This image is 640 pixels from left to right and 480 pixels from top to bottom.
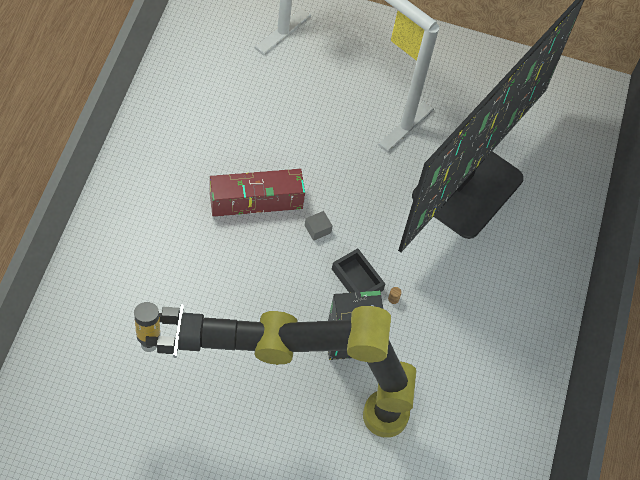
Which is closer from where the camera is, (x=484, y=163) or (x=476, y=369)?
(x=476, y=369)

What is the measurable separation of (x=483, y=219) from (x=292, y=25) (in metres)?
0.647

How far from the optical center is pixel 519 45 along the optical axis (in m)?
2.906

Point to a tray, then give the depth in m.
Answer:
(357, 273), 2.575 m

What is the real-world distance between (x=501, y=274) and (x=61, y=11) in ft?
5.774

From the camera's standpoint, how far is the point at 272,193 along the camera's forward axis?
8.434 ft

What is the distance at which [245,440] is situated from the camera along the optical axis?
93.82 inches

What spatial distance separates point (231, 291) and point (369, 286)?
28.5cm

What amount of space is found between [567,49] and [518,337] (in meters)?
0.748

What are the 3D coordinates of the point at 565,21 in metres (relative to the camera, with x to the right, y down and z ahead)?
(0.485, -0.432, 2.443)

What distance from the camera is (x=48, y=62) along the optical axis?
360.6cm

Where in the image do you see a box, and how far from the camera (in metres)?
(256, 192), 2.569 metres

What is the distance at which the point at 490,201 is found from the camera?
268.0 cm

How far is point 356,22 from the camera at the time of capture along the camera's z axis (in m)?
2.896

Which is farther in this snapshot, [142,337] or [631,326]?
[631,326]

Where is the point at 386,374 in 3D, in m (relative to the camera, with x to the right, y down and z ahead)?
(0.118, 0.238, 2.190)

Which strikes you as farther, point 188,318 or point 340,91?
point 340,91

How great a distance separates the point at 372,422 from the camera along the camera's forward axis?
2.386m

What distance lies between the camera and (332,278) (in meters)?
2.568
